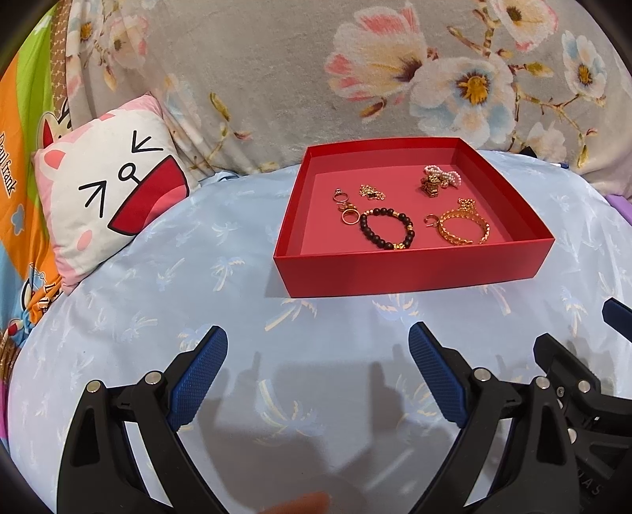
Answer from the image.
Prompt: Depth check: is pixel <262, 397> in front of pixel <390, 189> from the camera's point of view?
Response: yes

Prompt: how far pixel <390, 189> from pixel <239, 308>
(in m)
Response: roughly 0.237 m

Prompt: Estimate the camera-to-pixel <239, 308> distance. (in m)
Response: roughly 0.205 m

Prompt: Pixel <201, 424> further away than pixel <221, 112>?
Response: no

